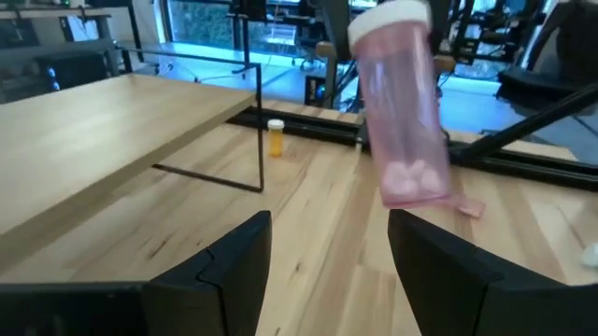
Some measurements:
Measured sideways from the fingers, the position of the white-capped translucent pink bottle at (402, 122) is 20 millimeters to the right.
